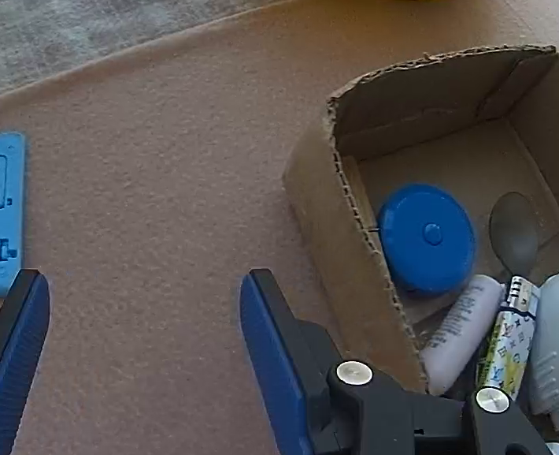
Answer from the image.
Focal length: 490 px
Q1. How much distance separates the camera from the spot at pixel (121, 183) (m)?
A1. 0.204 m.

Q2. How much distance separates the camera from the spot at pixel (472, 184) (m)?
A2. 0.243 m.

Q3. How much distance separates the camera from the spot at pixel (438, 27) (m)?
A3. 0.294 m.

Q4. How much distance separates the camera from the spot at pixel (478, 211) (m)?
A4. 0.237 m.

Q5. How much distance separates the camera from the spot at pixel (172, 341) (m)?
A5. 0.186 m.

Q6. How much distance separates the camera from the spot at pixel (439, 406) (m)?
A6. 0.086 m.

